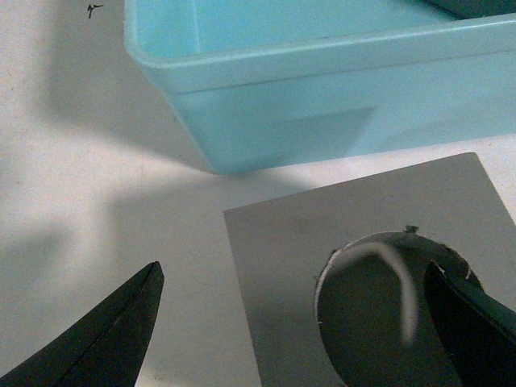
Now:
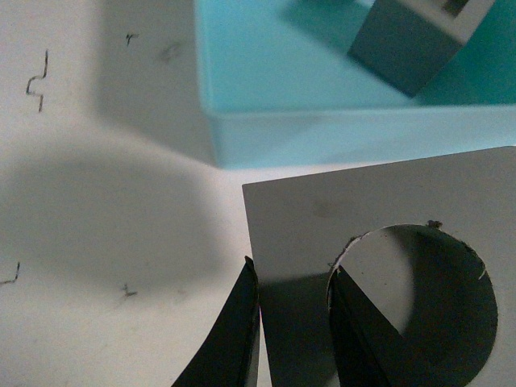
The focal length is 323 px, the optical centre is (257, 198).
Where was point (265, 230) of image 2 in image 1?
moved
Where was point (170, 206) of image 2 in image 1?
[142, 237]
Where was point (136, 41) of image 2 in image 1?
[100, 13]
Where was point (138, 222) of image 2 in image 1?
[94, 264]
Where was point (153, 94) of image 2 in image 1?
[121, 78]
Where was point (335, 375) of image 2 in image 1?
on the gripper
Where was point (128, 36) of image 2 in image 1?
[90, 7]
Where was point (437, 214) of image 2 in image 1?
moved
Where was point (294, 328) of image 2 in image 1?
moved
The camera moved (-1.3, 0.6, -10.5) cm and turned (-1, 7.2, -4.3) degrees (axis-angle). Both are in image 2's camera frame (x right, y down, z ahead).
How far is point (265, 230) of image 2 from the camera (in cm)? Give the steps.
Match in image 1: it moved, so can't triangulate
Depth by eye: about 9.8 cm
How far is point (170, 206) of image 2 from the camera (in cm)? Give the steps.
Match in image 1: (142, 237)
Lens distortion: small
Without the rotation = (142, 237) rotated by (1, -7.2, 4.3) degrees = (92, 223)
Parallax in x = 92 - 170 = -78 px
Pixels from centre = 92 - 257 = -165 px
Depth = (focal length * move right - pixels from centre * move ahead) / parallax = (323 * (-1.3) - (-165) * (-10.5)) / (-78) = (-419.9 - 1732.5) / (-78) = -2152.4 / (-78) = 27.6 cm
